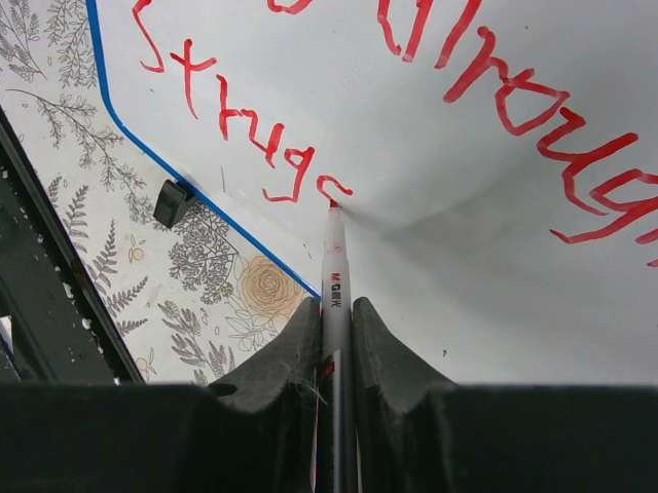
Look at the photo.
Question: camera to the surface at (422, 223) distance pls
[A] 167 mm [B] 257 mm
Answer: A

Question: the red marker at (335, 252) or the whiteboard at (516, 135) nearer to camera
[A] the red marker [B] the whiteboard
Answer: B

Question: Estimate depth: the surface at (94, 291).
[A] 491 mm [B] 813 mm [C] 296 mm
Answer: C

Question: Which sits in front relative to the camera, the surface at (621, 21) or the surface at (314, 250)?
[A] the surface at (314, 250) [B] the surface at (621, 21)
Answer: B

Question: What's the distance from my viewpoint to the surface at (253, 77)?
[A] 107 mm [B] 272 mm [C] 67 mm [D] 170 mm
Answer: D

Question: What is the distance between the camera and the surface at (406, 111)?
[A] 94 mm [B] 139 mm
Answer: B

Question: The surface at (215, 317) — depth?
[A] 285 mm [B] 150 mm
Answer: A

